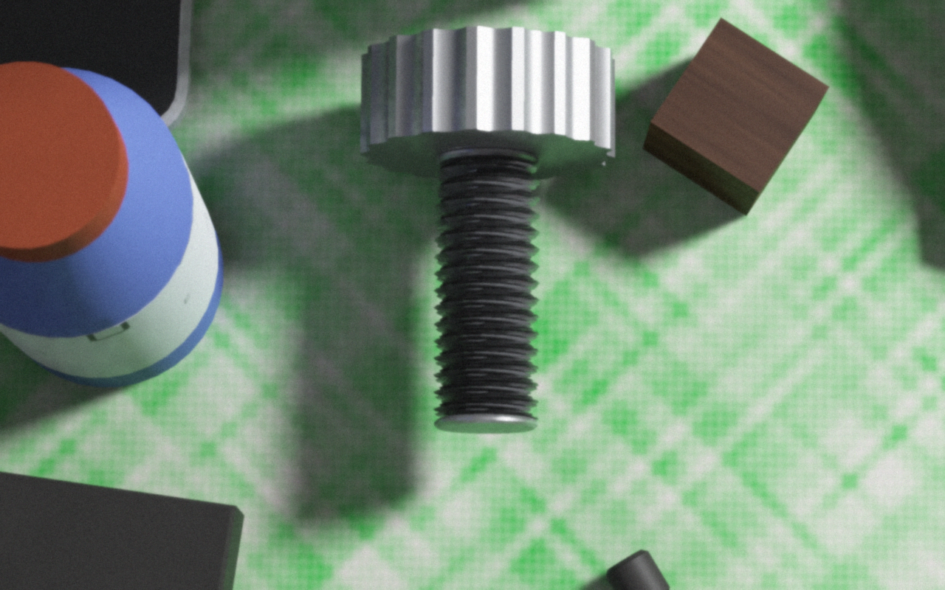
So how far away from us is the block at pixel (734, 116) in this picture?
54.3 centimeters
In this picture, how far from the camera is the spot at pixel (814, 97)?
54.4 centimeters
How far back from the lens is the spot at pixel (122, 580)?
53.0 centimeters
